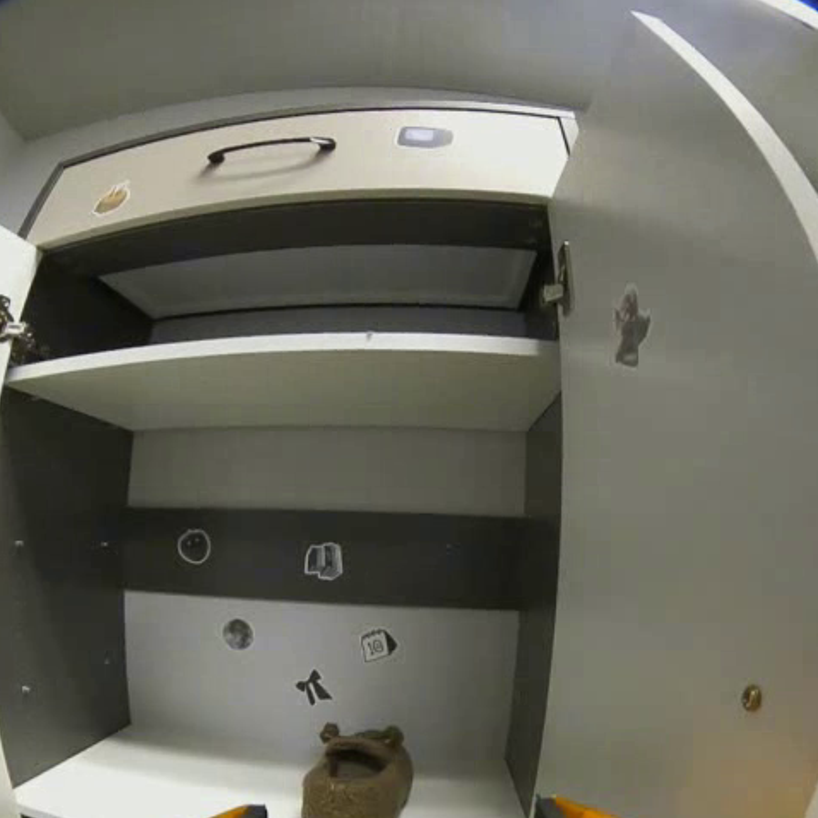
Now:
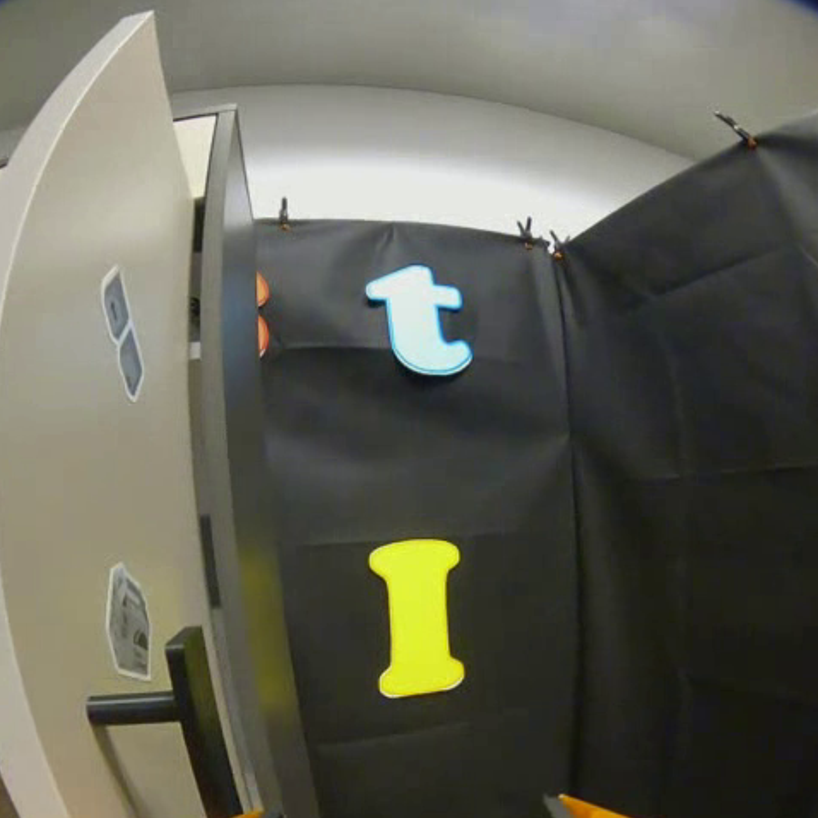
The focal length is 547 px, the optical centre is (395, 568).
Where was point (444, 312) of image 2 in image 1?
hidden
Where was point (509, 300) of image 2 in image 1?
hidden
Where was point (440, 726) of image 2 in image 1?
hidden
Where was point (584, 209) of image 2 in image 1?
hidden
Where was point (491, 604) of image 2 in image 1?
hidden
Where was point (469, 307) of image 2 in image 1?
hidden
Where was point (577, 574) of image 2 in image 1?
hidden
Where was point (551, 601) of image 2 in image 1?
hidden
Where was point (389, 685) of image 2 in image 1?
hidden
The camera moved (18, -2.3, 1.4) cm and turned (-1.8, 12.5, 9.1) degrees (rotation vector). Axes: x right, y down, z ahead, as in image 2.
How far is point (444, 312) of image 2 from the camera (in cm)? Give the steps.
Match in image 1: hidden, so can't triangulate
Depth ≈ 109.3 cm
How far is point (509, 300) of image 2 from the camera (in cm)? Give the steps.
Match in image 1: hidden, so can't triangulate
Depth ≈ 113.3 cm
